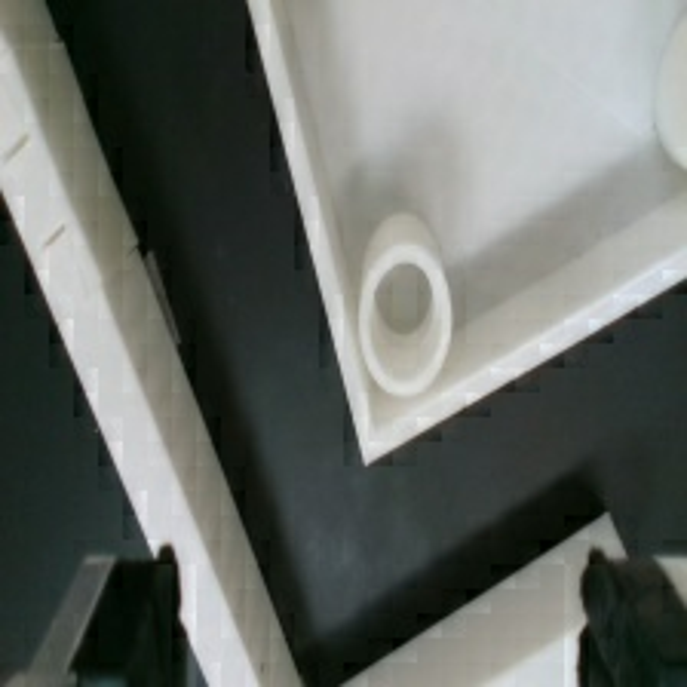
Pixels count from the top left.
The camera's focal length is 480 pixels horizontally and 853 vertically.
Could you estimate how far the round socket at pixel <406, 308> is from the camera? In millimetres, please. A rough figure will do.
200 mm.
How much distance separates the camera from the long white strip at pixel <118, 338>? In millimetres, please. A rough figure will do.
185 mm.
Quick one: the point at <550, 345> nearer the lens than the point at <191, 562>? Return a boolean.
True
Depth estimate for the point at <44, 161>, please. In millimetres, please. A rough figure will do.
172 mm.
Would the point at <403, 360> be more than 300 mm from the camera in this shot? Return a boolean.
False
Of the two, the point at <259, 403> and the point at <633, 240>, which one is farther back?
The point at <259, 403>.
